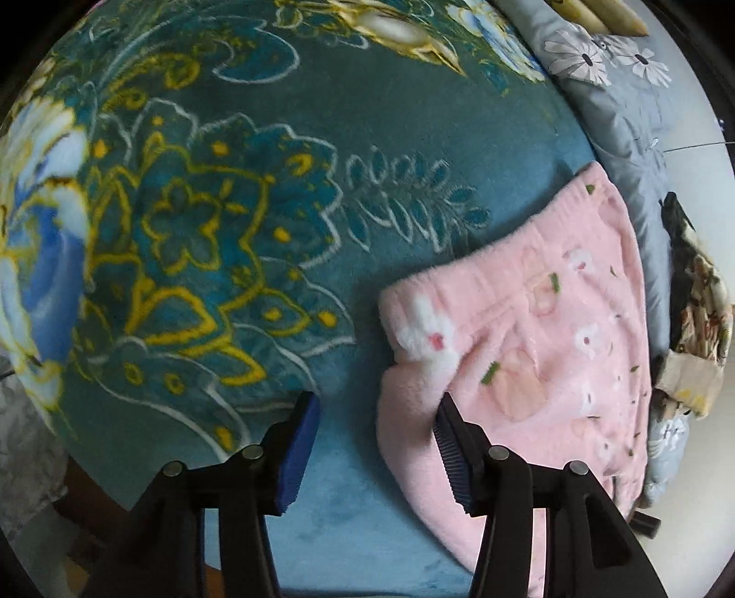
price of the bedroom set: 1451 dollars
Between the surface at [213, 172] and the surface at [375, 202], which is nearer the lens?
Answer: The nearer one is the surface at [213, 172].
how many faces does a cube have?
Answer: six faces
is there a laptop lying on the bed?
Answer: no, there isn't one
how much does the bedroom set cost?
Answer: 1451 dollars
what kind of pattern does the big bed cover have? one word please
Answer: floral
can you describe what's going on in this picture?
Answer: a two-fingered black gripper is reaching over a bed covered with a teal blanket that has big flowers and yellow outlines on it. a fuzzy pink garment lies on the blanket, close to the gripper's right finger. along the right side there's some grey-blue bedding with white flowers and a dark patterned cloth.
